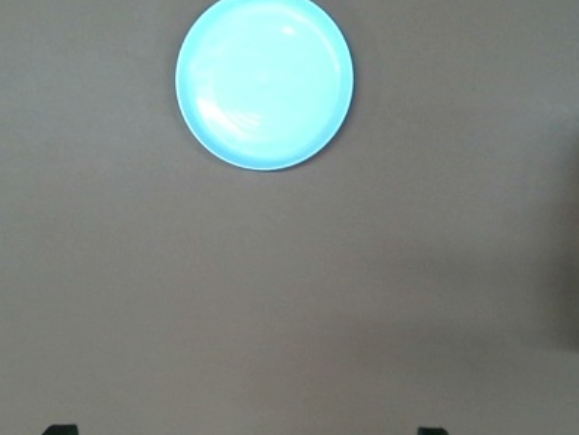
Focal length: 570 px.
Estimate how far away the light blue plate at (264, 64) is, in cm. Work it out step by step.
True size ≈ 18.4 cm
Edge pixels: (201, 142), (327, 16)
Size in pixels = √((327 − 201)² + (142 − 16)²) = 178 px
Distance from the camera = focal length × true size ÷ size in pixels = 570 × 18.4 ÷ 178 = 58.9 cm
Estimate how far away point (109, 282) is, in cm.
64.4
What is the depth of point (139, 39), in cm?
61.0
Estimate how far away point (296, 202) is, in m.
0.625
